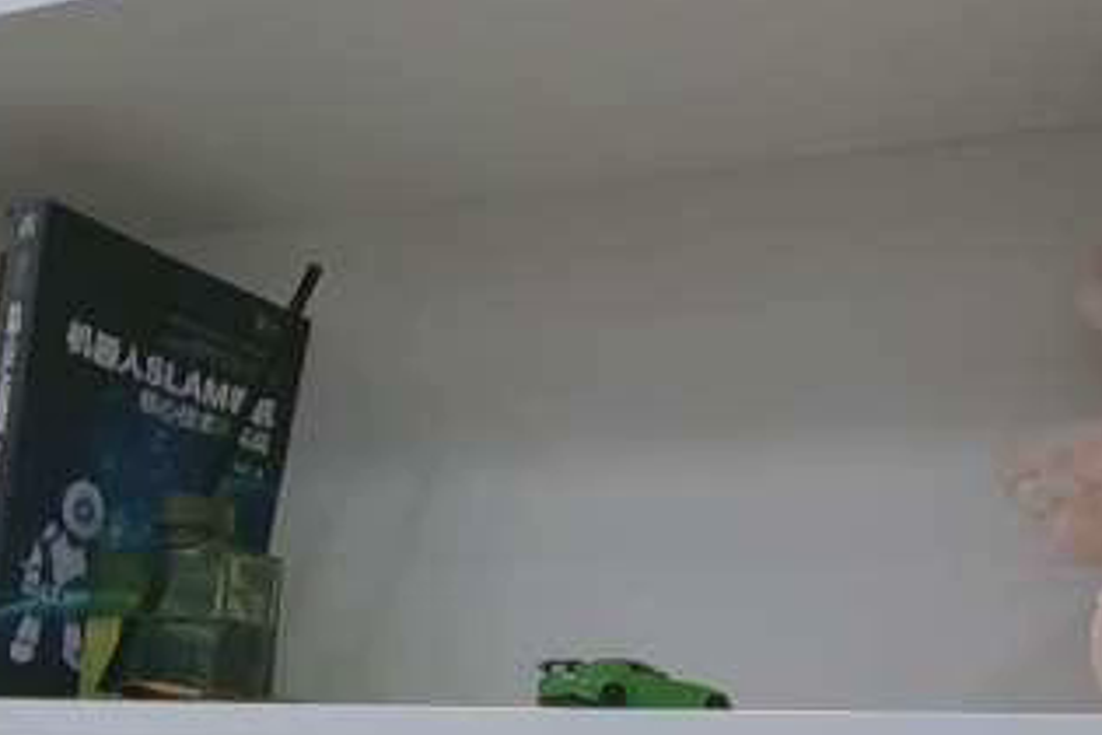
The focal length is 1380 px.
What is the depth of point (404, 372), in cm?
80.6
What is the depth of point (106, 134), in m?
0.757
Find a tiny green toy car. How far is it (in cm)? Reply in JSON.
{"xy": [620, 684], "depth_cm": 52.3}
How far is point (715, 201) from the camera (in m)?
0.753
